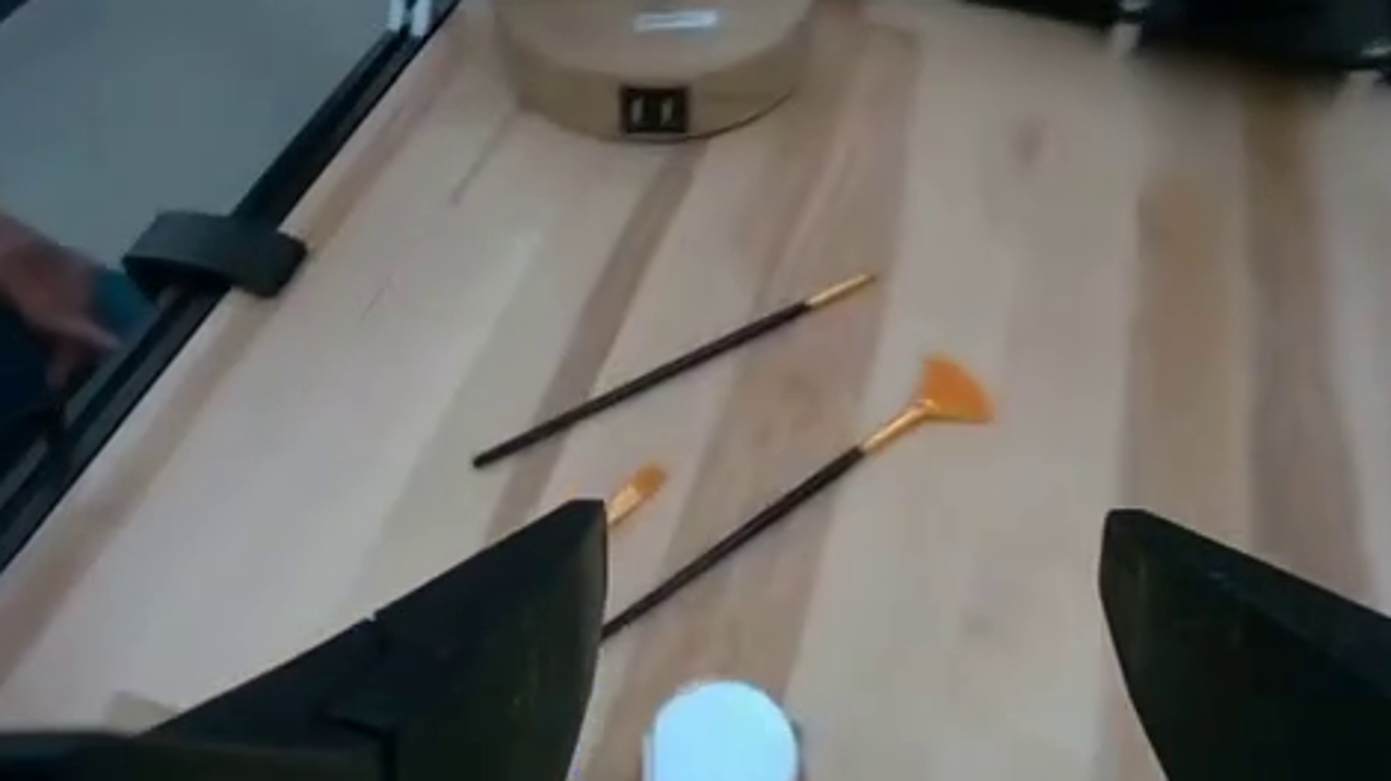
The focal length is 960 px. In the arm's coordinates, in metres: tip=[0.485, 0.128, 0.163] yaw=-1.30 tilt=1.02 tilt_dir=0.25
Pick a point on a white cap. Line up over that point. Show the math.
White cap: at (720, 779)
Where the gripper would land: (813, 748)
Offset right in the image ~ -0.016 m
Offset up in the image ~ -0.006 m
Image right, in the arm's axes = (cos(yaw), sin(yaw)) = (cos(-1.30), sin(-1.30)) = (0.267, -0.964)
Image up, in the arm's axes = (-sin(yaw), cos(yaw)) = (0.964, 0.267)
Move = offset right * image right + offset up * image up = -0.016 * (0.267, -0.964) + (-0.006) * (0.964, 0.267) = (-0.010, 0.014) m
Goal = tip + move = (0.485, 0.128) + (-0.010, 0.014) = (0.475, 0.142) m
Distance to move = sqrt((-0.010)**2 + 0.014**2) = 0.017 m
Lined up before moving (within 0.02 m)? 0.017 < 0.02, so yes
